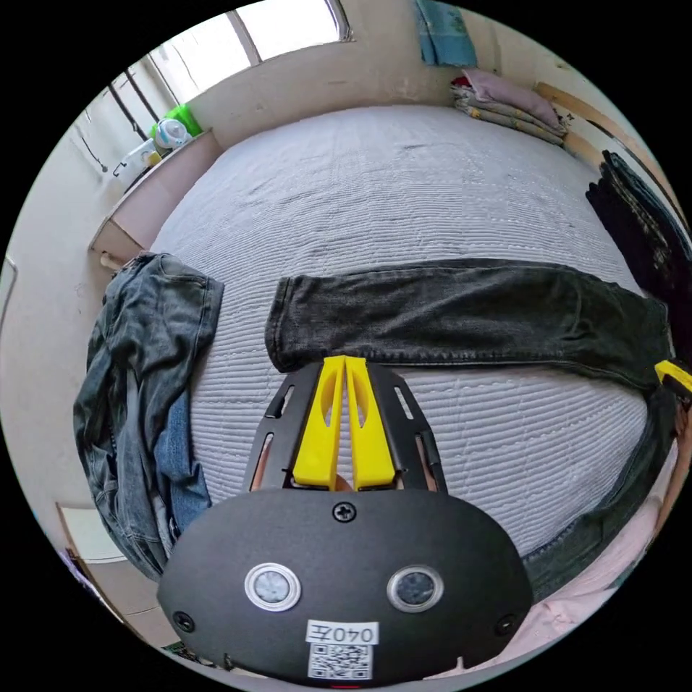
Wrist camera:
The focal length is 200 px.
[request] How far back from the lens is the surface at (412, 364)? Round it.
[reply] about 23 cm
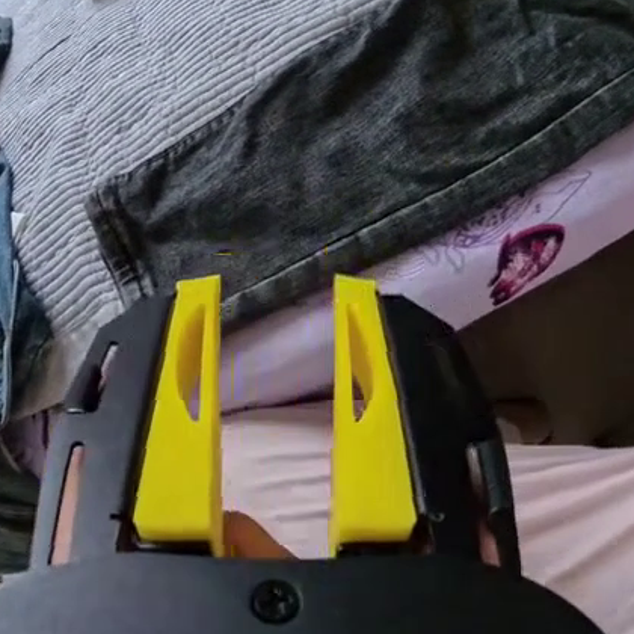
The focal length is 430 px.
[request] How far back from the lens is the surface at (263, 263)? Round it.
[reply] about 26 cm
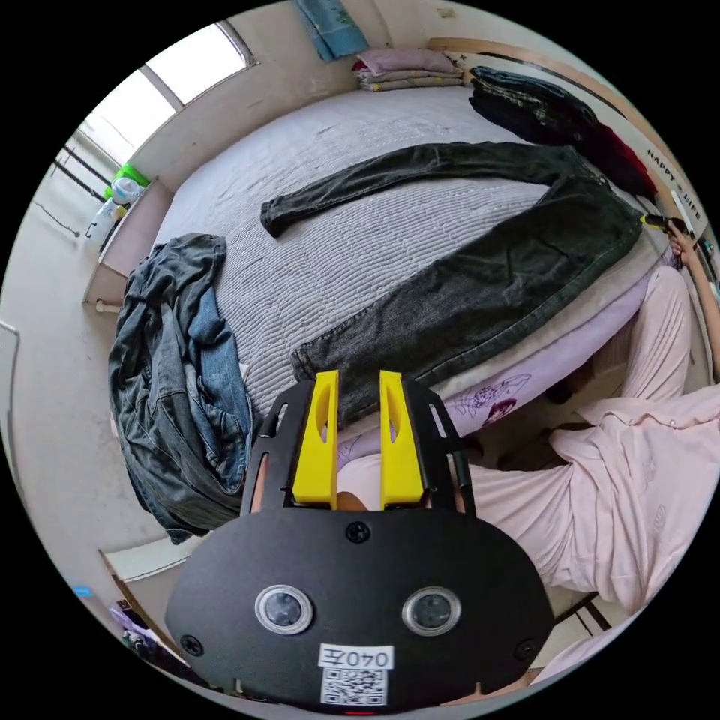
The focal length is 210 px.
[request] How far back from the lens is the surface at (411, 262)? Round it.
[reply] about 31 cm
